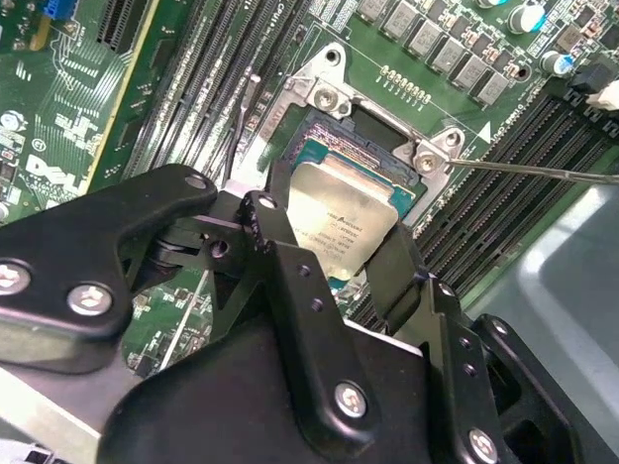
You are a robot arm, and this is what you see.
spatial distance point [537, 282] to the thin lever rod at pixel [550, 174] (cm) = 7.8
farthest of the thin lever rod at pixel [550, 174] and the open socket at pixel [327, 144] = open socket
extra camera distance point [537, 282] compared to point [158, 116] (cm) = 2.3
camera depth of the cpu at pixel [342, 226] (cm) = 14.6
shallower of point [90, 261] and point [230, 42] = point [90, 261]
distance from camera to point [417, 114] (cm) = 15.0
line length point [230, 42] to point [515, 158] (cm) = 11.9
